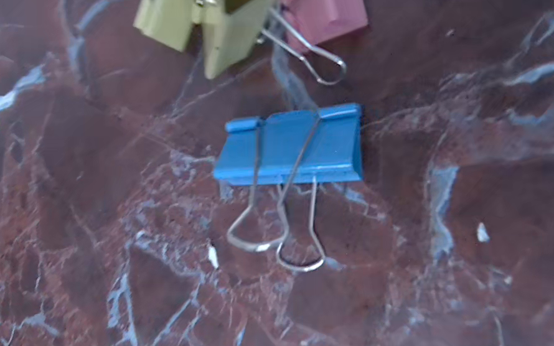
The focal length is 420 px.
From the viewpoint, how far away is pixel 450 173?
0.488 ft

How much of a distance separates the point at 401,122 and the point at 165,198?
10.4 cm

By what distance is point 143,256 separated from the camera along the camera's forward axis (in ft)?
0.64

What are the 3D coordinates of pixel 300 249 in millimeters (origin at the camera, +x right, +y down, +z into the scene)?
(8, 29, 167)

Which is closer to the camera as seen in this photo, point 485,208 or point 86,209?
point 485,208

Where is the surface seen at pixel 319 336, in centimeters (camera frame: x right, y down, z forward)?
(1.6, 6.1, 16.6)

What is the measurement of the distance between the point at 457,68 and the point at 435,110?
14 millimetres

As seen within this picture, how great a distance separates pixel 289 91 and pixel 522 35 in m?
0.08

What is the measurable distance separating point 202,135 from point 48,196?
0.10 metres

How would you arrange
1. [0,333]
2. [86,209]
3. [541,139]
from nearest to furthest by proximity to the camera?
[541,139]
[86,209]
[0,333]

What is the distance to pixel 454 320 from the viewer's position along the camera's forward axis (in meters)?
0.15

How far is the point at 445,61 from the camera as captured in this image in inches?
5.83

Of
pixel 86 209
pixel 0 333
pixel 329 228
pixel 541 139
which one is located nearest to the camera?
pixel 541 139

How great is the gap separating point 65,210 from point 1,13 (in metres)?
0.11

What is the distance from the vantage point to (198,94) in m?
0.18

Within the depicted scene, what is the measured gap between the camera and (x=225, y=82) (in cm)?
17.5

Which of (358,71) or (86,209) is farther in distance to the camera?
(86,209)

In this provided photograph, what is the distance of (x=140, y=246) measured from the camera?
0.637 ft

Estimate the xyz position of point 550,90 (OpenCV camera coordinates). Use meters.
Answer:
(0.082, -0.023, 0.139)

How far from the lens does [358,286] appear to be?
16.0cm

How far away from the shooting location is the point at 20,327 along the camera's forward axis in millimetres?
228

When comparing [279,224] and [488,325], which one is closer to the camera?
[488,325]
